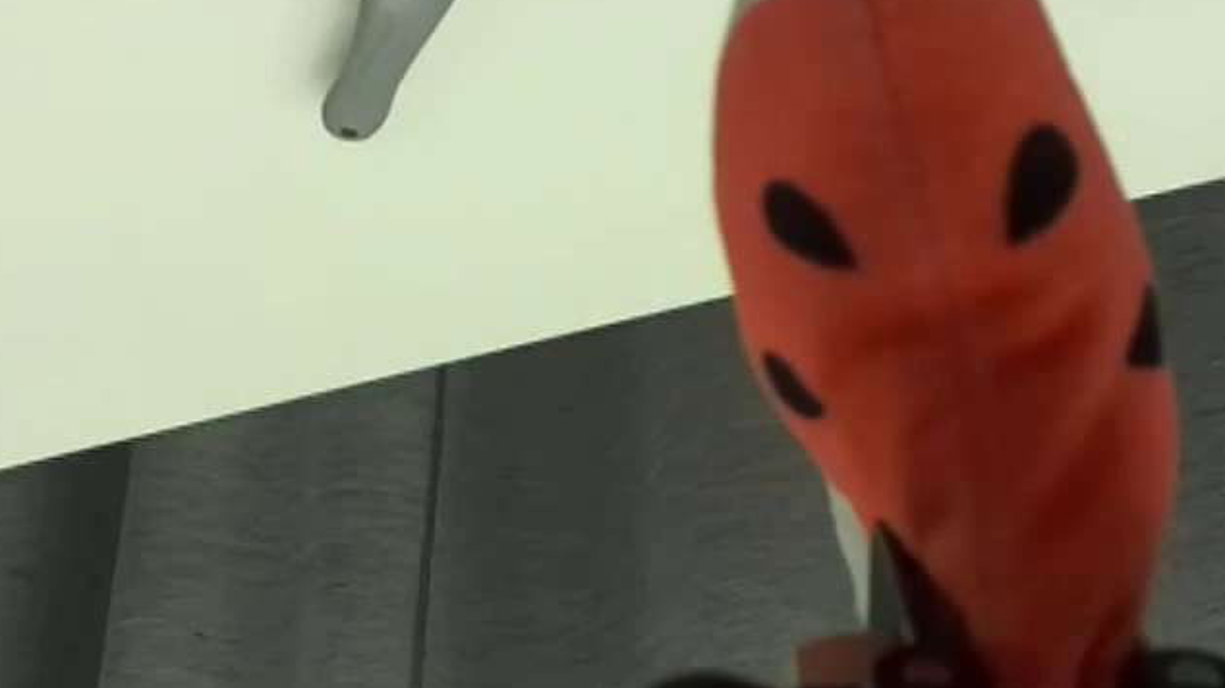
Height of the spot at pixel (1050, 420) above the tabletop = 27.8 centimeters
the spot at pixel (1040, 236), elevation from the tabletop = 26.0 centimeters
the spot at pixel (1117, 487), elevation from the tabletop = 28.4 centimeters
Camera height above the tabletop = 33.8 centimeters
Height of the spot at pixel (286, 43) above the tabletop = 0.0 centimeters
